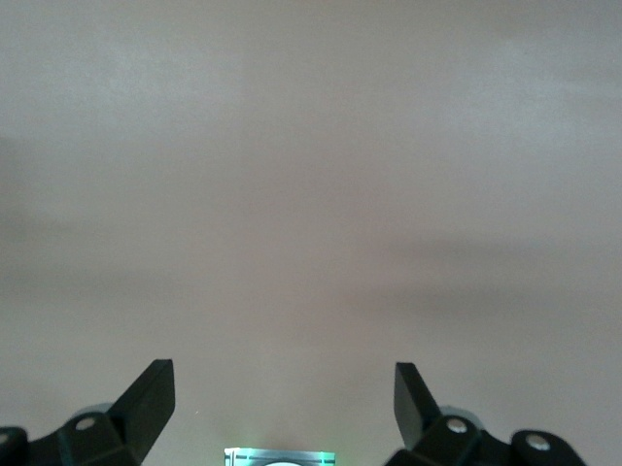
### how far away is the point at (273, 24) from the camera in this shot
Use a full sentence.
In camera coordinates, the point at (273, 24) has a depth of 50.6 centimetres.

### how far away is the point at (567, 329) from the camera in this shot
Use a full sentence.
In camera coordinates, the point at (567, 329) has a depth of 61.0 centimetres.

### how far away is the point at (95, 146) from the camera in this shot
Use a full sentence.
In camera coordinates, the point at (95, 146) has a depth of 53.7 centimetres.

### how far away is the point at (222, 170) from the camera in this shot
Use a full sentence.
In camera coordinates, the point at (222, 170) has a depth of 54.8 centimetres.

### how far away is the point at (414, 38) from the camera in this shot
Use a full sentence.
In camera coordinates, the point at (414, 38) has a depth of 51.1 centimetres.

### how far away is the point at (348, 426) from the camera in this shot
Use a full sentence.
In camera coordinates, the point at (348, 426) has a depth of 64.6 centimetres.

